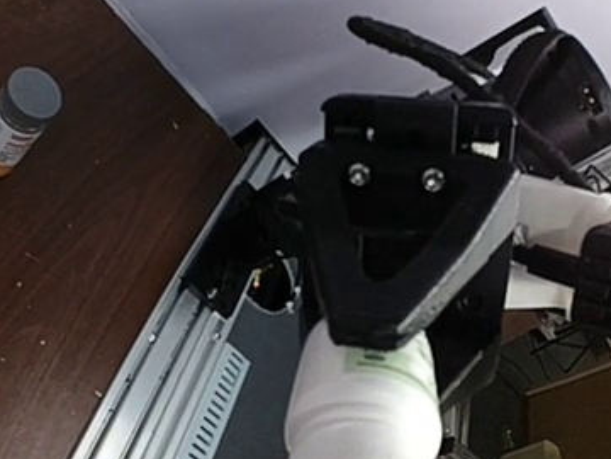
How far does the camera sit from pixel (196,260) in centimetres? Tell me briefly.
Approximately 64.6 centimeters.
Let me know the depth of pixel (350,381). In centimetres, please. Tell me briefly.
Maybe 9.8 centimeters.
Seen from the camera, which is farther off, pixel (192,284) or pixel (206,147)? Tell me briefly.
Pixel (206,147) is further.
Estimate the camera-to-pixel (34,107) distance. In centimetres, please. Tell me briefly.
Around 42.6 centimeters.
